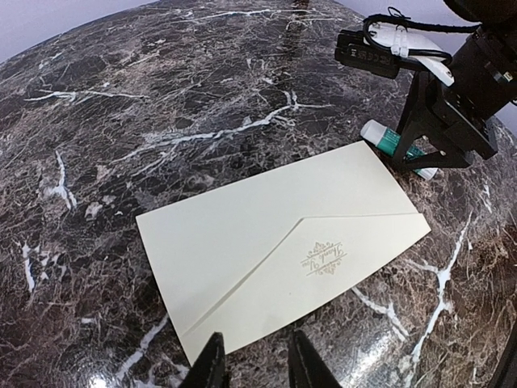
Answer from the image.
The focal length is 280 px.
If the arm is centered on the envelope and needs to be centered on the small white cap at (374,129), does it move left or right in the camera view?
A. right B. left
A. right

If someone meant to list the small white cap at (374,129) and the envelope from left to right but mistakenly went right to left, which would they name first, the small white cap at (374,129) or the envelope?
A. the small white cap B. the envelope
A. the small white cap

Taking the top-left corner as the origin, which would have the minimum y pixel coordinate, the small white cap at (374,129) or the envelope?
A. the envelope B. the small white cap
B. the small white cap

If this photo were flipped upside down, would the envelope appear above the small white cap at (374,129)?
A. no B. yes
B. yes

